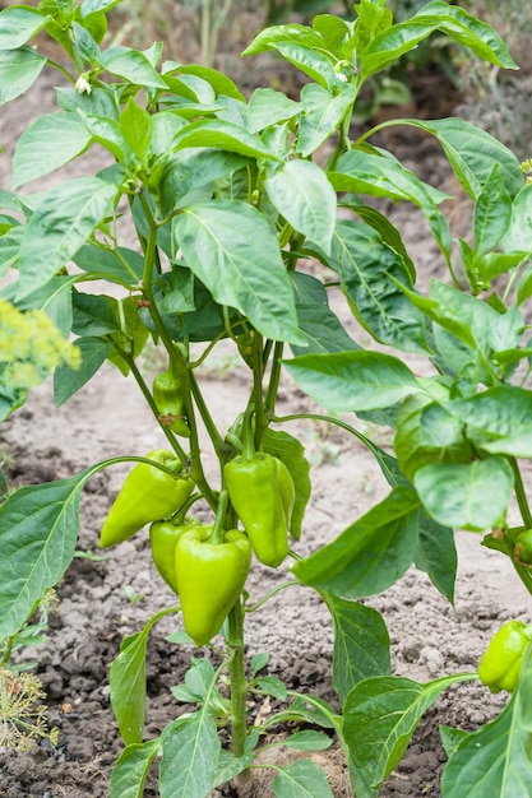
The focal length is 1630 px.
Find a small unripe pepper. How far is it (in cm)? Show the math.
Location: (209, 578)
Opposite edges: (198, 645), (213, 527)
Size in the image = √((213 - 198)² + (645 - 527)²) = 119 px
Actual size ≈ 9.7 cm
Depth = focal length · actual size / size in the image = 1630 · 9.7 / 119 = 132.9 cm
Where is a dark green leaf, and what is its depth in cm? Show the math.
Location: (240, 264)
Opposite edges: (194, 205), (300, 343)
Size in the image = √((300 - 194)² + (343 - 205)²) = 174 px
Actual size ≈ 12.5 cm
Depth = focal length · actual size / size in the image = 1630 · 12.5 / 174 = 117.1 cm
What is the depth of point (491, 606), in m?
1.80
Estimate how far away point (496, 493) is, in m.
1.09
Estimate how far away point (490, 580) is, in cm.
189.8
